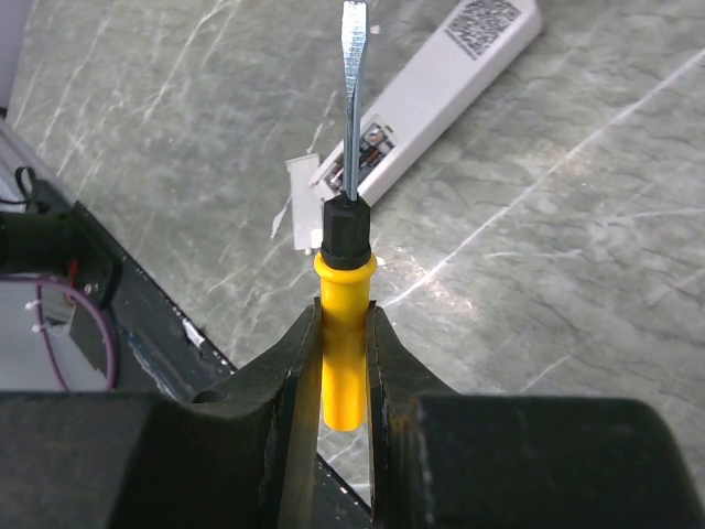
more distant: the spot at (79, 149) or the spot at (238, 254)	spot at (79, 149)
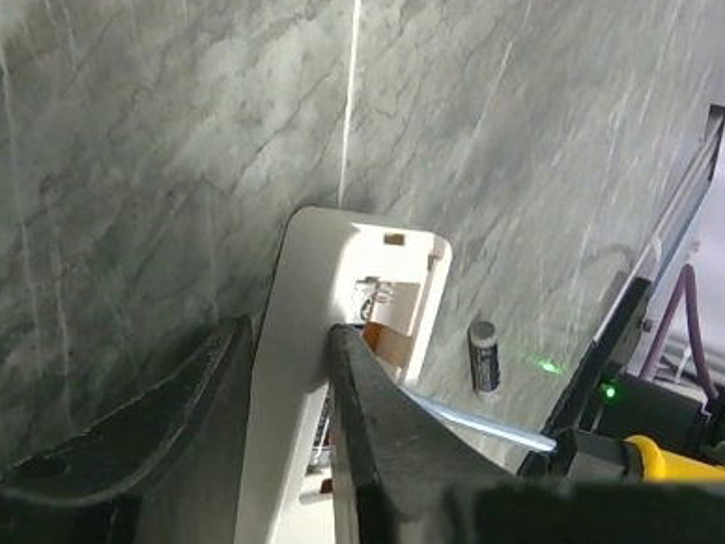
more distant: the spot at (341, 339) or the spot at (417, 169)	spot at (417, 169)
